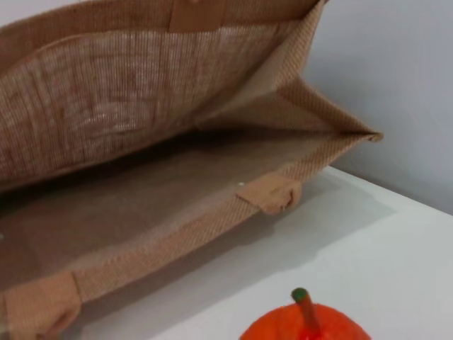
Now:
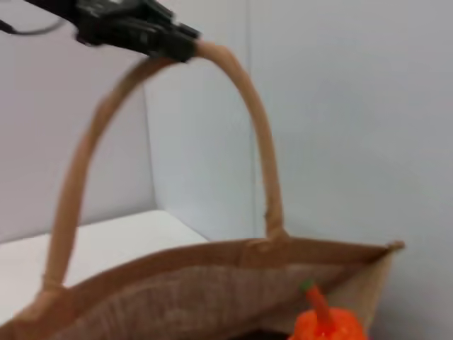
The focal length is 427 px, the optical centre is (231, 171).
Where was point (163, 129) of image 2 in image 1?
out of view
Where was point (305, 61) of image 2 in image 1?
out of view
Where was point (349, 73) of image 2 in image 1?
out of view
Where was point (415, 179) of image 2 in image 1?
out of view
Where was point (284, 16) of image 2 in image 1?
out of view
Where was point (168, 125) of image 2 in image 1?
out of view
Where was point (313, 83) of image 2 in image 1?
out of view
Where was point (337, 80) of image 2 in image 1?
out of view
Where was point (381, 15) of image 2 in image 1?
out of view
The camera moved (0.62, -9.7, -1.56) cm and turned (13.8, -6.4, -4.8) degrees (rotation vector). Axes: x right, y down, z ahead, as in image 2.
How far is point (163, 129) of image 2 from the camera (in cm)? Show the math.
Match in image 1: out of view, so can't triangulate
Depth by eye ≈ 90.6 cm
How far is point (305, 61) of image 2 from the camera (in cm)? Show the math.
Match in image 1: out of view, so can't triangulate
Depth by eye ≈ 49.5 cm
